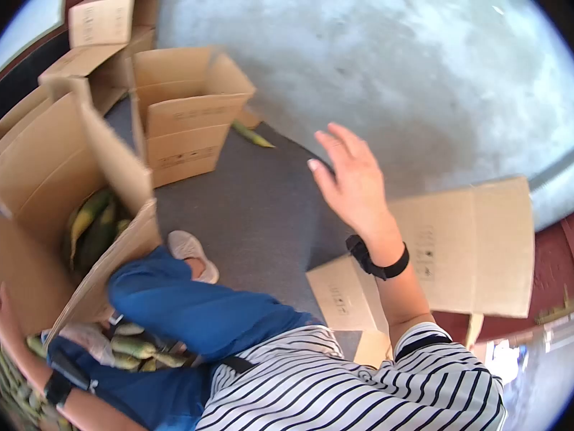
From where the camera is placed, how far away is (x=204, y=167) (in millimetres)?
873

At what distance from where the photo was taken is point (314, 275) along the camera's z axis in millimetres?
947

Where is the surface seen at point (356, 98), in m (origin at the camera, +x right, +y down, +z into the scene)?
(0.341, -0.573, 0.933)

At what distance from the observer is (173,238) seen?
734 millimetres

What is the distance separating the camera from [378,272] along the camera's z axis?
280mm

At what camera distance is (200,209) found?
89.8 centimetres

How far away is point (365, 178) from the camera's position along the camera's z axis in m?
0.250

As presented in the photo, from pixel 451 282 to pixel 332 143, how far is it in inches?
18.77

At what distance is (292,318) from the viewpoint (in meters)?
0.419

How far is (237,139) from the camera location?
1.067 m

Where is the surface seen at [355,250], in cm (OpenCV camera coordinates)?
(10.7, 5.4, 32.9)

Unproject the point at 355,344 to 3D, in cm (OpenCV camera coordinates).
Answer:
(38.7, 70.7, 102.9)

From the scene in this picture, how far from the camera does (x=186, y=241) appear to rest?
73.7cm
